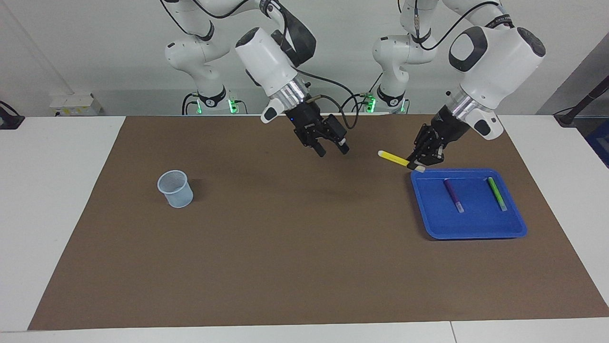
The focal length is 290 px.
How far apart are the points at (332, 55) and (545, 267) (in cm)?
140.9
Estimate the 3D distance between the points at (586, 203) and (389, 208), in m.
0.700
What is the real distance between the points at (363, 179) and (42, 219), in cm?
107.2
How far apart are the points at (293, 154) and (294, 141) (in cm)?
6.9
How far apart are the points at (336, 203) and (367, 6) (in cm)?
110.7
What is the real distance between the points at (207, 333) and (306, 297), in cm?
27.5
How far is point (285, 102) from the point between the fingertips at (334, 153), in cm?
19.0
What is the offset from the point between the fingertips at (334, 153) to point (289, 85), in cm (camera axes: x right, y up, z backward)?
-11.1, 14.0, 11.8
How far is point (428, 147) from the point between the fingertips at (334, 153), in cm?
22.7
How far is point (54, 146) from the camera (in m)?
1.113
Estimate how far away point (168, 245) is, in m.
0.903
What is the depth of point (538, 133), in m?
1.217
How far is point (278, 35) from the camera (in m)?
0.682
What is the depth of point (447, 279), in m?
0.853
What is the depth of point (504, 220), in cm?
97.0
